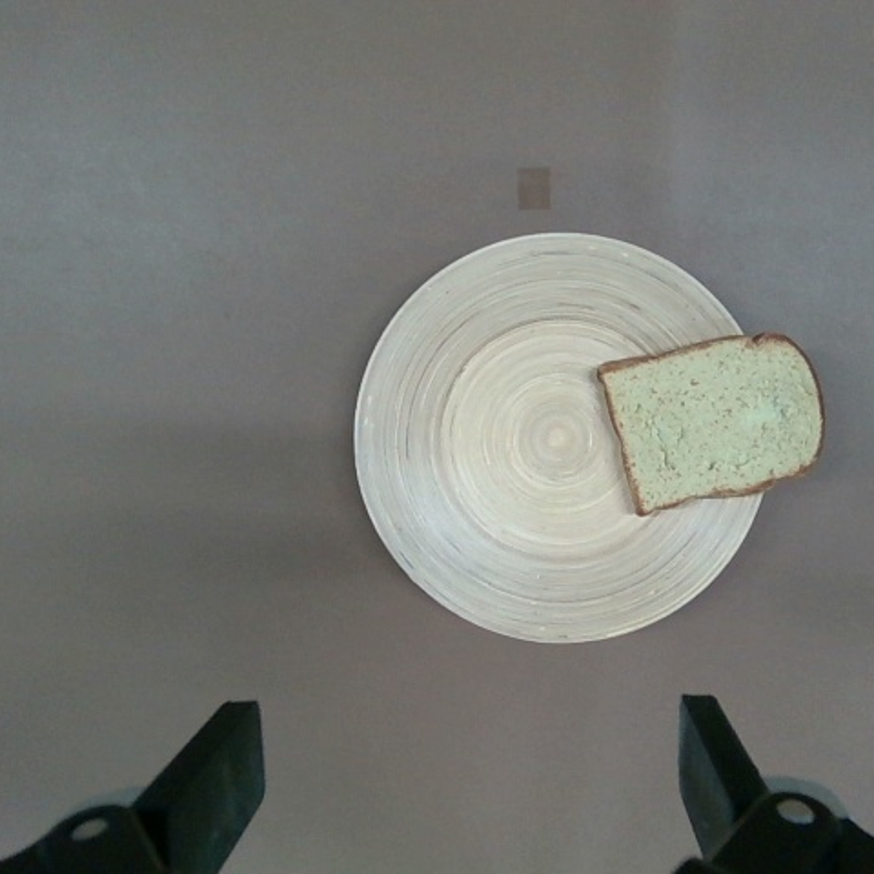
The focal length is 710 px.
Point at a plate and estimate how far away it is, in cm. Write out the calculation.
Location: (516, 456)
Edge pixels: (522, 236), (582, 642)
Span in the image = √((582 − 522)² + (642 − 236)²) = 410 px
Real span ≈ 29.9 cm
Distance from the camera = focal length × real span / span in the image = 710 × 29.9 / 410 = 51.8 cm
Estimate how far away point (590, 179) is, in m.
0.520
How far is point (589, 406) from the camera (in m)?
0.536
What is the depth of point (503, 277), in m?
0.502
